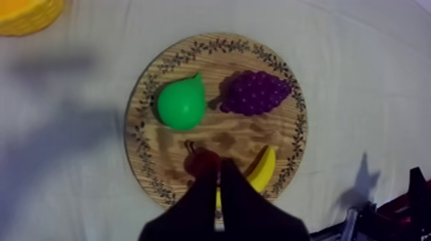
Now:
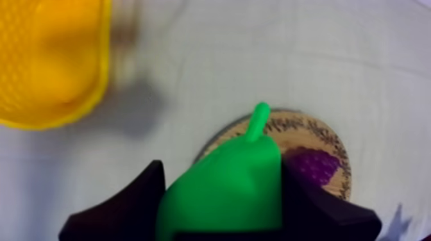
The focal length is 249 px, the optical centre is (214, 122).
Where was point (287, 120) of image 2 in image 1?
[231, 42]
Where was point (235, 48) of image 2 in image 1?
out of view
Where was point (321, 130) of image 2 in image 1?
[268, 55]
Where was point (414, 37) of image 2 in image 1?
out of view
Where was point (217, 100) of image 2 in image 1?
[163, 21]
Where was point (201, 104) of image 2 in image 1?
[147, 23]
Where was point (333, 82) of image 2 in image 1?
[279, 15]
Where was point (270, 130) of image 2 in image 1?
[215, 49]
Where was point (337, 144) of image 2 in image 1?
[286, 72]
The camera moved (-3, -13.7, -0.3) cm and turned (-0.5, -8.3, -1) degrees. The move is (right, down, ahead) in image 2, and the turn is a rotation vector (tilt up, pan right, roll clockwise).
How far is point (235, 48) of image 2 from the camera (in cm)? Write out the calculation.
Same point in image 1: out of view, so can't triangulate
Depth by eye ≈ 38.7 cm
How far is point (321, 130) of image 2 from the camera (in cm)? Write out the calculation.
Same point in image 1: (268, 55)
Lens distortion: too large to triangulate
Depth by eye ≈ 41.9 cm
